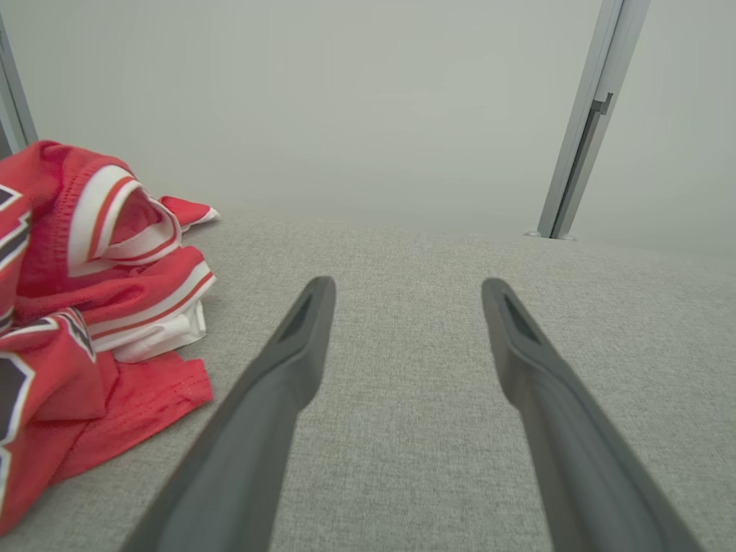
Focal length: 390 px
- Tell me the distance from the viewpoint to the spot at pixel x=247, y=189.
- 772 millimeters
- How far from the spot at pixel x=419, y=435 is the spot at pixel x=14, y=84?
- 949 millimeters
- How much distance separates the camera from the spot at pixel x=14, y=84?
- 734 millimeters
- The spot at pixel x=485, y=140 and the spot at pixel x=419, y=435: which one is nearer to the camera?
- the spot at pixel x=419, y=435
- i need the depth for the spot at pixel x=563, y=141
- 621 millimeters
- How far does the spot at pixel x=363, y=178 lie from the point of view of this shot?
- 719 millimeters
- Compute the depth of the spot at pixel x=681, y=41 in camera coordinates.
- 509 millimeters
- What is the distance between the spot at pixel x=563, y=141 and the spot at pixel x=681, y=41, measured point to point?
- 221 millimeters
